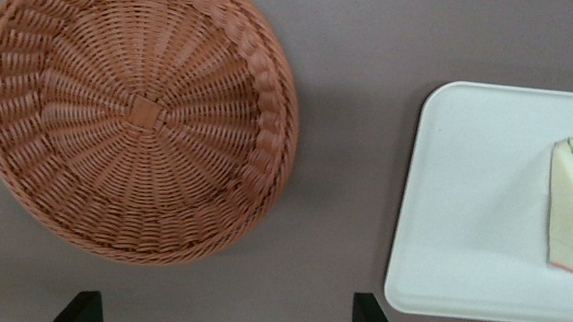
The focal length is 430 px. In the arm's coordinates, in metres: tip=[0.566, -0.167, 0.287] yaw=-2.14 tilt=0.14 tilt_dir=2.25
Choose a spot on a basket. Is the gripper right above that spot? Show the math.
Basket: at (136, 94)
Where the gripper would land: (259, 136)
Offset right in the image ≈ -0.120 m
Offset up in the image ≈ 0.041 m
Image right, in the arm's axes = (cos(yaw), sin(yaw)) = (cos(-2.14), sin(-2.14)) = (-0.539, -0.842)
Image up, in the arm's axes = (-sin(yaw), cos(yaw)) = (0.842, -0.539)
Move = offset right × image right + offset up × image up = -0.120 × (-0.539, -0.842) + 0.041 × (0.842, -0.539) = (0.099, 0.079) m
Target = tip + move = (0.566, -0.167) + (0.099, 0.079) = (0.665, -0.088) m
Distance to move = √(0.099² + 0.079²) = 0.127 m
Lined up (within 0.02 m)? 0.127 ≥ 0.02, so no
